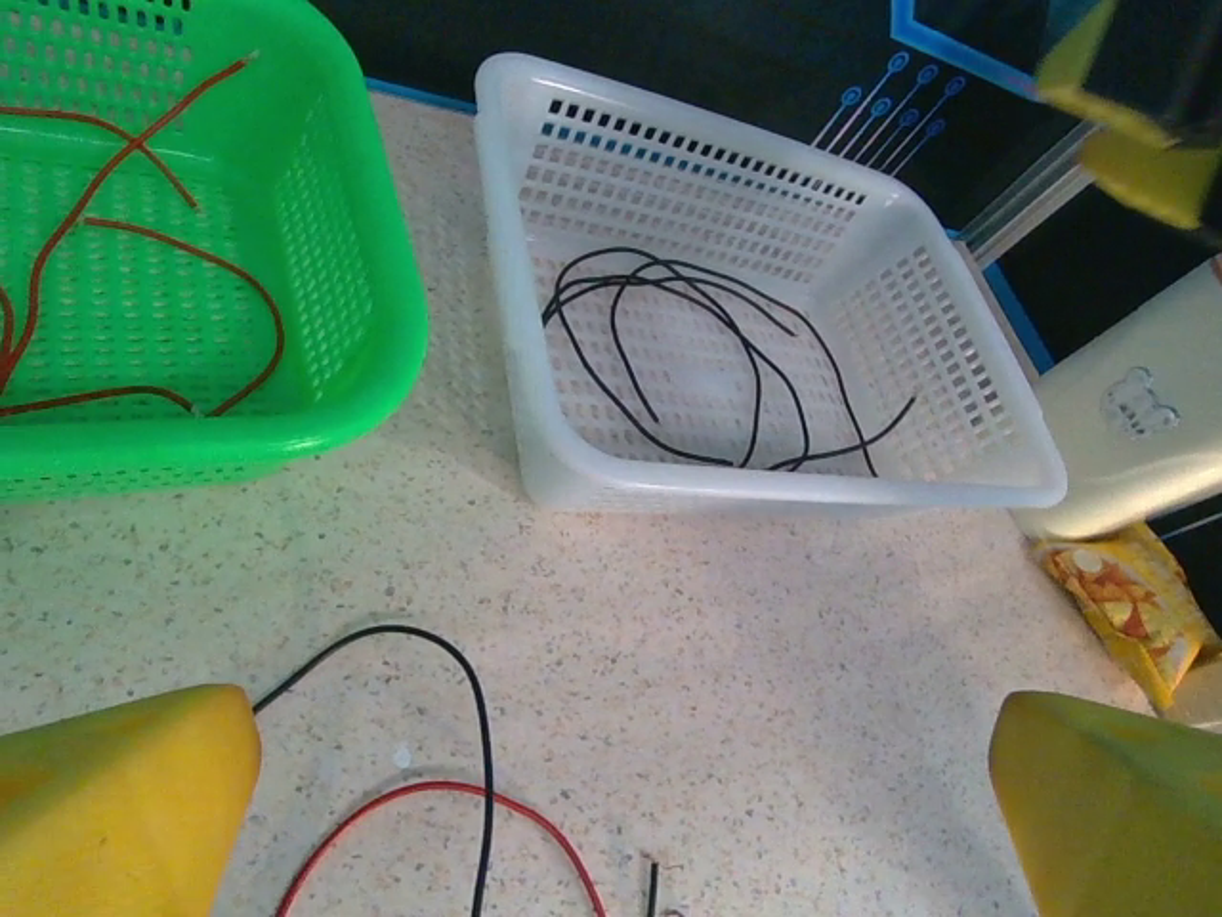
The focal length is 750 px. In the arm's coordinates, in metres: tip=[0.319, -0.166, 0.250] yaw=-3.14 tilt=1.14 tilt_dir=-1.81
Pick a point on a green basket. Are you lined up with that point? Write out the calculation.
Green basket: at (277, 153)
Spot straight below the gripper: (318, 879)
Error right in the picture ~ -0.101 m
Error up in the picture ~ 0.318 m
Picture right, in the arm's axes = (cos(yaw), sin(yaw)) = (cos(-3.14), sin(-3.14)) = (-1.000, -0.002)
Picture up, in the arm's axes = (-sin(yaw), cos(yaw)) = (0.002, -1.000)
Move = error right * picture right + error up * picture up = -0.101 * (-1.000, -0.002) + 0.318 * (0.002, -1.000) = (0.102, -0.318) m
Goal = tip + move = (0.319, -0.166) + (0.102, -0.318) = (0.421, -0.484) m
Length of the move = sqrt(0.102**2 + (-0.318)**2) = 0.334 m
Lined up (within 0.02 m)? 0.334 >= 0.02, so no
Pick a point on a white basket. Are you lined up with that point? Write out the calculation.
White basket: at (592, 163)
Spot straight below the gripper: (318, 879)
Error right in the picture ~ 0.064 m
Error up in the picture ~ 0.385 m
Picture right, in the arm's axes = (cos(yaw), sin(yaw)) = (cos(-3.14), sin(-3.14)) = (-1.000, -0.002)
Picture up, in the arm's axes = (-sin(yaw), cos(yaw)) = (0.002, -1.000)
Move = error right * picture right + error up * picture up = 0.064 * (-1.000, -0.002) + 0.385 * (0.002, -1.000) = (-0.063, -0.385) m
Goal = tip + move = (0.319, -0.166) + (-0.063, -0.385) = (0.256, -0.551) m
Length of the move = sqrt((-0.063)**2 + (-0.385)**2) = 0.390 m
Lined up (within 0.02 m)? 0.390 >= 0.02, so no
